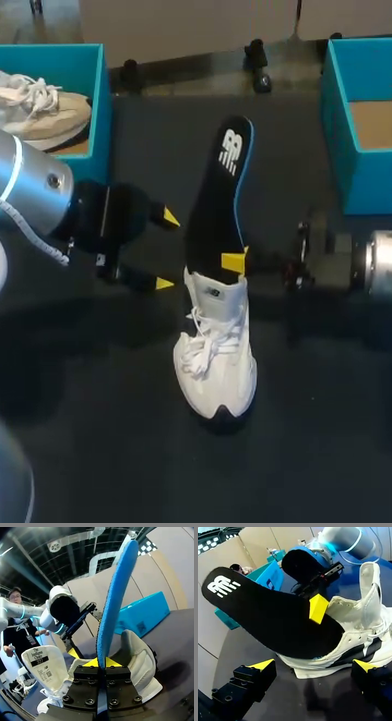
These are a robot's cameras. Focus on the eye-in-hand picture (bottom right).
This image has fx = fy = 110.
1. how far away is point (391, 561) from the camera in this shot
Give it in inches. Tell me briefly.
Point (391, 561) sits 48.5 in from the camera.
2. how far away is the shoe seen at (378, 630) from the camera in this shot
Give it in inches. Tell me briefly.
The shoe seen at (378, 630) sits 4.3 in from the camera.
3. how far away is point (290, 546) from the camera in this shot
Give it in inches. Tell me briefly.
Point (290, 546) sits 70.4 in from the camera.
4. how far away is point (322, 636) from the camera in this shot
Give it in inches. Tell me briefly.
Point (322, 636) sits 5.9 in from the camera.
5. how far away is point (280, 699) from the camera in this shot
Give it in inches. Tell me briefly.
Point (280, 699) sits 7.7 in from the camera.
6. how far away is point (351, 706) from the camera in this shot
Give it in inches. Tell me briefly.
Point (351, 706) sits 5.1 in from the camera.
